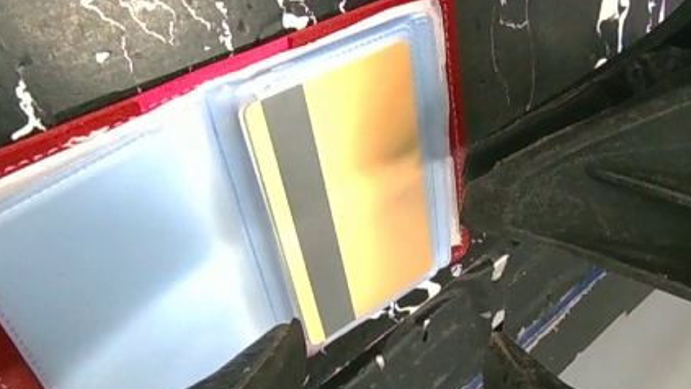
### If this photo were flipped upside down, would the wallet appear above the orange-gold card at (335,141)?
Yes.

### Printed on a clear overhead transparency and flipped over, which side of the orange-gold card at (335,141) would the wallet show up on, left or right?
Right.

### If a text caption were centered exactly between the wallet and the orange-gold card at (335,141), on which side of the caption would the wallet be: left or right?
Left.

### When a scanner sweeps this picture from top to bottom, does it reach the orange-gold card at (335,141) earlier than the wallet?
Yes.

